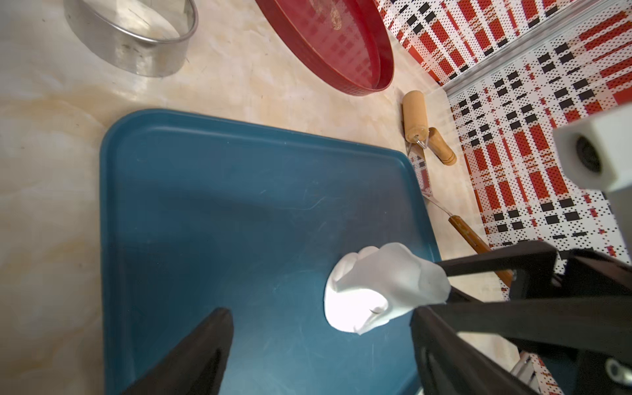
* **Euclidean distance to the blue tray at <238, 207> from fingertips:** 10.5 centimetres
